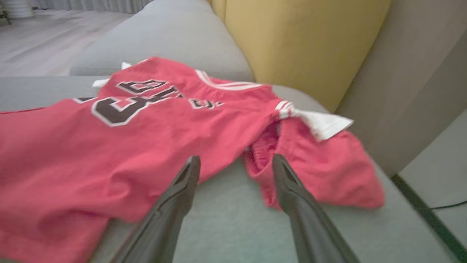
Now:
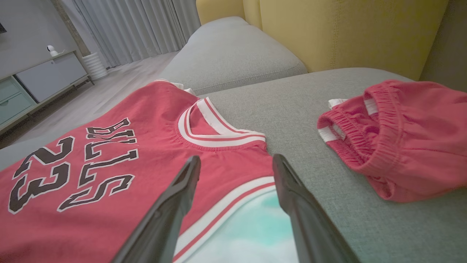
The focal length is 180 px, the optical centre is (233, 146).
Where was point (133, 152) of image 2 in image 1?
moved
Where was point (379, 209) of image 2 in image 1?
[261, 213]
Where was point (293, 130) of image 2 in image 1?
hidden
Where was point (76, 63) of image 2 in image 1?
out of view
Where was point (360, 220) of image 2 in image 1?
[244, 220]
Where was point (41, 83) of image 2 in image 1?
out of view
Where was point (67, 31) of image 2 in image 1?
out of view
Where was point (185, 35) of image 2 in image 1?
[143, 0]
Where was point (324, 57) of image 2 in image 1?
[269, 70]
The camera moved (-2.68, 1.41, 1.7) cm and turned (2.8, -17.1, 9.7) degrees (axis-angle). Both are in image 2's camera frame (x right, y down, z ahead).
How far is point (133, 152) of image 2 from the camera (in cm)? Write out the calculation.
In image 1: it moved, so can't triangulate
Estimated depth ≈ 20.9 cm
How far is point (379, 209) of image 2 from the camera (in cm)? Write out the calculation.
In image 1: (261, 213)
Lens distortion: small
Corrected for the turn = (261, 213) rotated by (-2.8, 17.1, -9.7) degrees = (335, 220)
Parallax in x = 335 - 379 = -44 px
Pixels from centre = 335 - 233 = 102 px
Depth = (focal length · move right - pixels from centre · move ahead) / parallax = (180 · (-2.68) - 102 · 1.7) / (-44) = (-482.4 - 173.4) / (-44) = -655.8 / (-44) = 14.9 cm
